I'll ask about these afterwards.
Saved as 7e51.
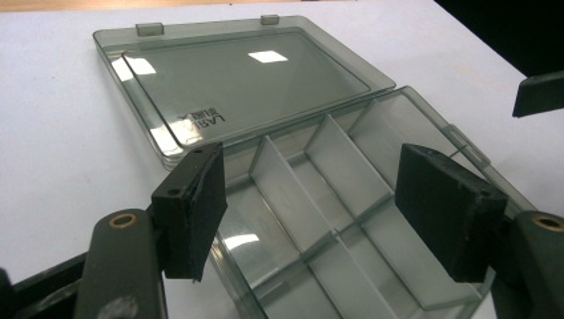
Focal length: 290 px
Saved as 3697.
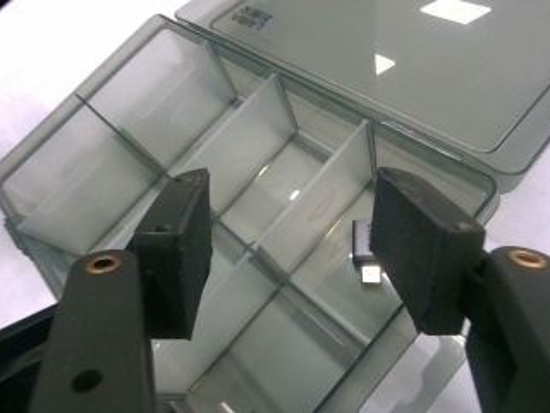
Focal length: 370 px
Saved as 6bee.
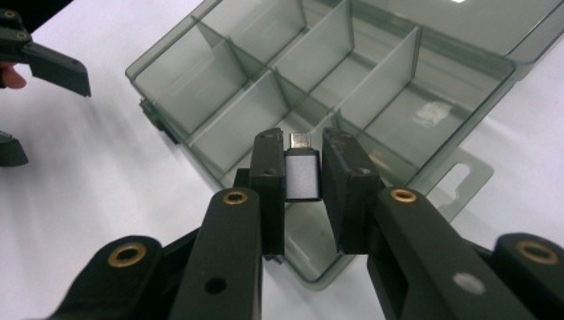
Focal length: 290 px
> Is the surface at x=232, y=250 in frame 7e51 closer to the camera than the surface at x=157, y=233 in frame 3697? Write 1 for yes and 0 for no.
0
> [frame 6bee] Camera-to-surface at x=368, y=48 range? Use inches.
7.7
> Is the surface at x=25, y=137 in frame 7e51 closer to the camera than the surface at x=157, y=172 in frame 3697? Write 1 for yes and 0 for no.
1
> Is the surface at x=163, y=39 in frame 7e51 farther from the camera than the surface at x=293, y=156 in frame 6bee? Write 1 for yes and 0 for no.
1
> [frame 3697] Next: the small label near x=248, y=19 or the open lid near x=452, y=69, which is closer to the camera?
open lid
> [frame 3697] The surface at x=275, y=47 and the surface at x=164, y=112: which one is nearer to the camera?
surface at x=164, y=112
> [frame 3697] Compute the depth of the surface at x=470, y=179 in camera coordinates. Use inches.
4.7
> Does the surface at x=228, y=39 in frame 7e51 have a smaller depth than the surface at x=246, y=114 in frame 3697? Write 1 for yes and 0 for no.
0
